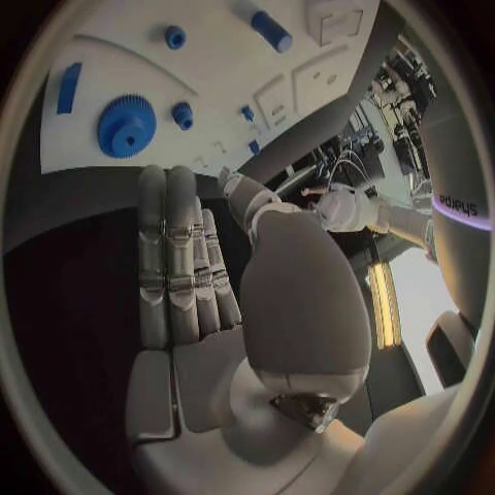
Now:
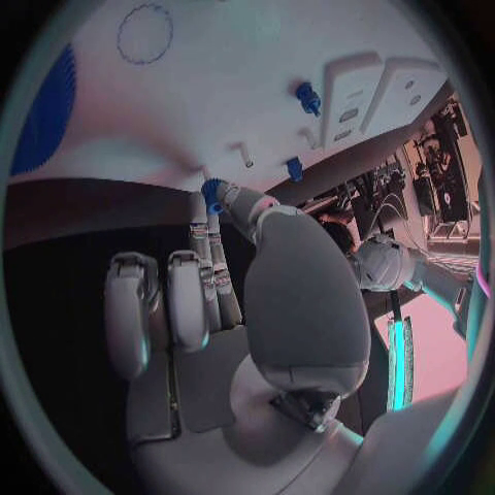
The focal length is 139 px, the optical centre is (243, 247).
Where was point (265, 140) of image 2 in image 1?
[231, 136]
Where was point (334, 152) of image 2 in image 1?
[281, 132]
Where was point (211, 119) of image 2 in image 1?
[204, 134]
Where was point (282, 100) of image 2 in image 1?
[235, 117]
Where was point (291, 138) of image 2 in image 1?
[246, 131]
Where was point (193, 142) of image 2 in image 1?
[196, 145]
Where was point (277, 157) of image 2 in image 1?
[242, 142]
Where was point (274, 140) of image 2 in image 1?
[236, 135]
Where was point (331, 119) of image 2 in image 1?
[266, 115]
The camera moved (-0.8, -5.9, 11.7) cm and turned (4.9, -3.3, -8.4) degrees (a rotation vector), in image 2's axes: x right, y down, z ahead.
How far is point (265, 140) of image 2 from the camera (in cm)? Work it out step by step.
Match in image 1: (231, 136)
Lens distortion: too large to triangulate
Estimated depth ≈ 12.1 cm
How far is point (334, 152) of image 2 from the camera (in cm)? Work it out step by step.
Match in image 1: (281, 132)
Lens distortion: too large to triangulate
Estimated depth ≈ 18.3 cm
